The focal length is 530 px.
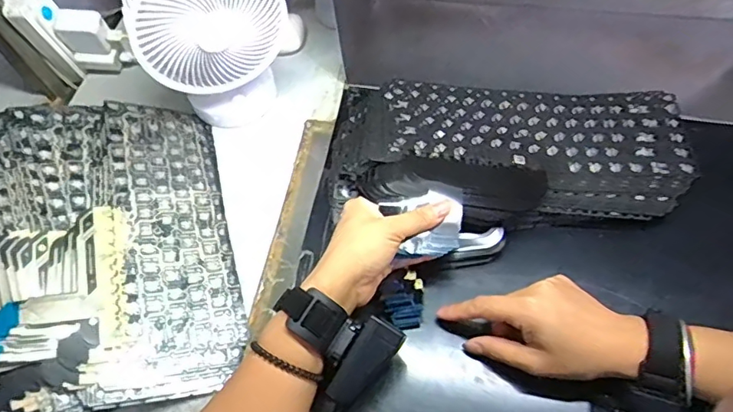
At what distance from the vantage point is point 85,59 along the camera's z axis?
64.2 centimetres

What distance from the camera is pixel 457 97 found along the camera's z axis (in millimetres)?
531

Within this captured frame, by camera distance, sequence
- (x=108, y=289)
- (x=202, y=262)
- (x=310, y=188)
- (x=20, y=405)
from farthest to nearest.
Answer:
(x=310, y=188), (x=202, y=262), (x=108, y=289), (x=20, y=405)

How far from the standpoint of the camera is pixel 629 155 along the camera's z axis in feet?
1.634

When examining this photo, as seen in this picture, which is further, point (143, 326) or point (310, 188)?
point (310, 188)

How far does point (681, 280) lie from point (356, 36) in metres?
0.480

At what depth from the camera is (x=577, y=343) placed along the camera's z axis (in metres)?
0.386

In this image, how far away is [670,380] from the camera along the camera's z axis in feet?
1.227

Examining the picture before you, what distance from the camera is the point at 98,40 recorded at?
0.611 meters

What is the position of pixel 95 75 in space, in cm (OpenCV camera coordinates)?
(-34.3, -16.5, 66.5)

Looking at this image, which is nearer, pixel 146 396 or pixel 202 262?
pixel 146 396

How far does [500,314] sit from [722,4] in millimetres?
478

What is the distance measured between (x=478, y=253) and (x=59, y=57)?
0.541m

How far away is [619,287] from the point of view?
0.462m

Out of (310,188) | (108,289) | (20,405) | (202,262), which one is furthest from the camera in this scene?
(310,188)

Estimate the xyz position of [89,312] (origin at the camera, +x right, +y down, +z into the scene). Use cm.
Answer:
(-22.9, 8.8, 43.3)

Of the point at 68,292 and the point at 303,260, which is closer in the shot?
the point at 68,292

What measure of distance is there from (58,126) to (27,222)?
0.114m

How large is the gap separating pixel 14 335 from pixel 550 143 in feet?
1.601

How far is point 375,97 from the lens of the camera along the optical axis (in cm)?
53.5

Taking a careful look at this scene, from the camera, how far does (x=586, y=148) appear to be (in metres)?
0.506

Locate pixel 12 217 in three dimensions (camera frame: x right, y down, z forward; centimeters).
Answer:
(-30.9, 1.0, 45.9)

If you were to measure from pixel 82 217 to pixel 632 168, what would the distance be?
50.8 cm
